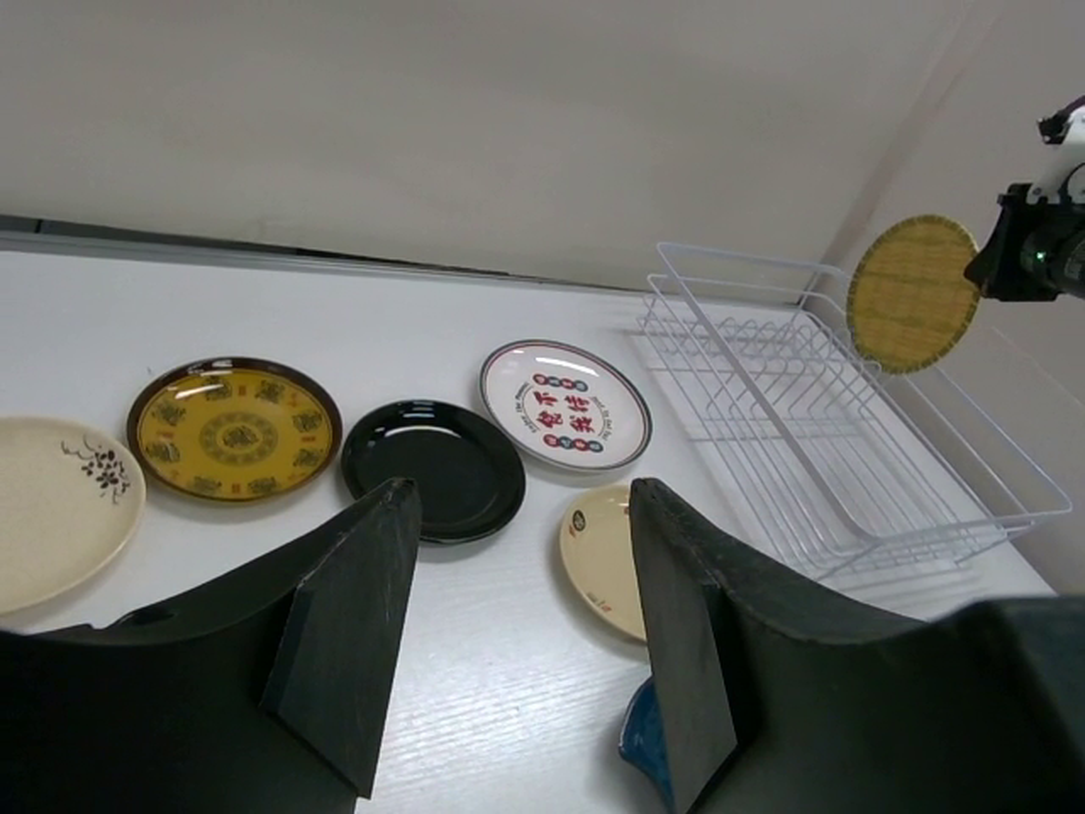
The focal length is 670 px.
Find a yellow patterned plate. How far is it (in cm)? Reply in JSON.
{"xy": [231, 431], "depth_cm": 50.6}
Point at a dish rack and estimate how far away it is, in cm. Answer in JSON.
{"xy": [773, 355], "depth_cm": 89.2}
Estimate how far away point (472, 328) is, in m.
0.708
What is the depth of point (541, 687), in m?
0.450
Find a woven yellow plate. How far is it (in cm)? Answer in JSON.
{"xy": [912, 301], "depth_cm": 70.5}
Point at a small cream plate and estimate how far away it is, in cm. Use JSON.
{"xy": [73, 490], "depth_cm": 43.1}
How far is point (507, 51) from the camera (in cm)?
64.4
